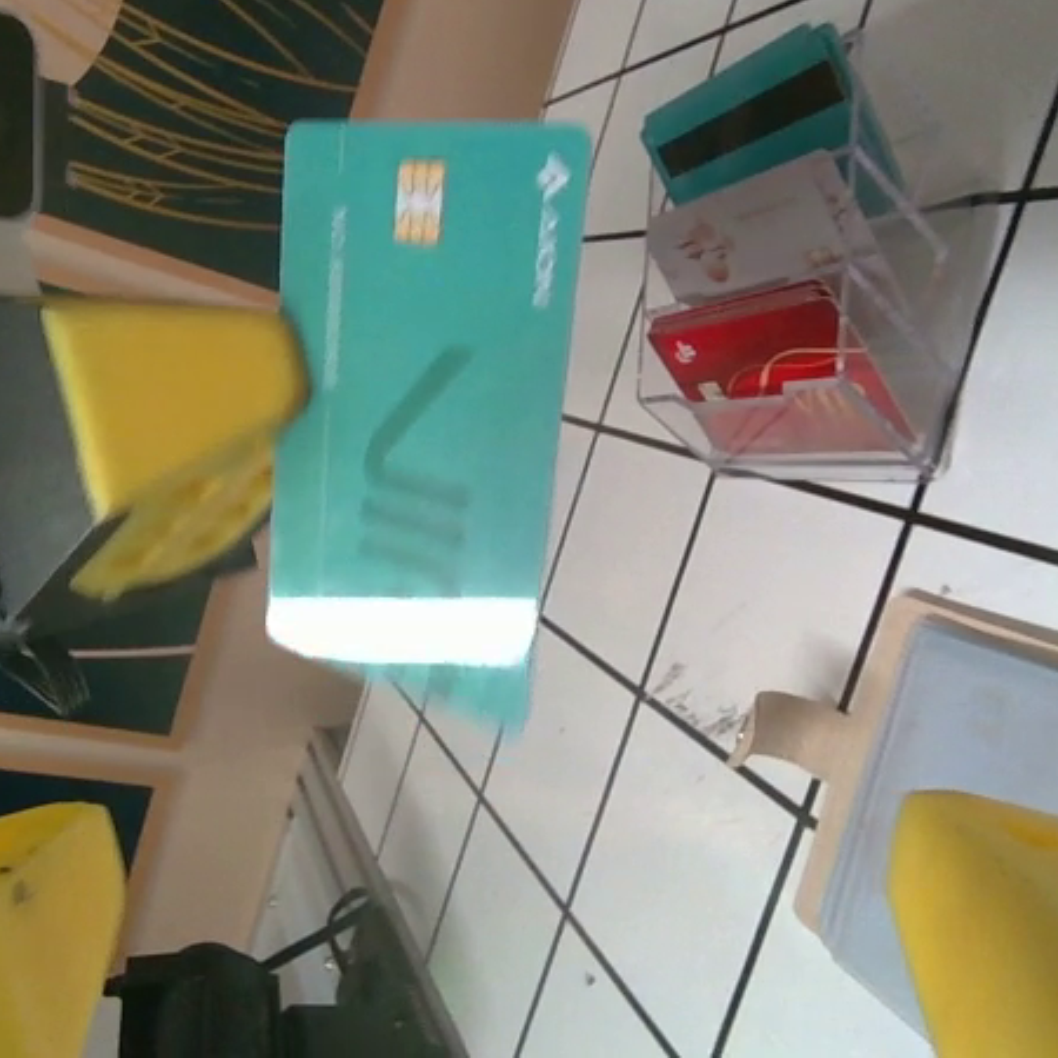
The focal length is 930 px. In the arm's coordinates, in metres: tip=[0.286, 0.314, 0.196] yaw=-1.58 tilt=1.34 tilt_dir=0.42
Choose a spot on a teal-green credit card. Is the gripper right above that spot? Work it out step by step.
Teal-green credit card: pixel (412, 386)
Going straight down, the gripper lands: right of the picture
Error right in the picture ≈ -0.012 m
Error up in the picture ≈ 0.070 m
Picture right, in the arm's axes = (cos(yaw), sin(yaw)) = (cos(-1.58), sin(-1.58)) = (-0.009, -1.000)
Picture up, in the arm's axes = (-sin(yaw), cos(yaw)) = (1.000, -0.009)
Move = error right × picture right + error up × picture up = -0.012 × (-0.009, -1.000) + 0.070 × (1.000, -0.009) = (0.070, 0.011) m
Goal = tip + move = (0.286, 0.314) + (0.070, 0.011) = (0.356, 0.325) m
Distance to move = √(0.070² + 0.011²) = 0.071 m
Lined up (within 0.02 m)? 0.071 ≥ 0.02, so no
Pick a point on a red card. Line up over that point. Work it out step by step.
Red card: pixel (765, 365)
Going straight down, the gripper lands: right of the picture
Error right in the picture ≈ -0.066 m
Error up in the picture ≈ 0.186 m
Picture right, in the arm's axes = (cos(yaw), sin(yaw)) = (cos(-1.58), sin(-1.58)) = (-0.009, -1.000)
Picture up, in the arm's axes = (-sin(yaw), cos(yaw)) = (1.000, -0.009)
Move = error right × picture right + error up × picture up = -0.066 × (-0.009, -1.000) + 0.186 × (1.000, -0.009) = (0.187, 0.064) m
Goal = tip + move = (0.286, 0.314) + (0.187, 0.064) = (0.473, 0.378) m
Distance to move = √(0.187² + 0.064²) = 0.198 m
Already lined up (within 0.02 m)? 0.198 ≥ 0.02, so no
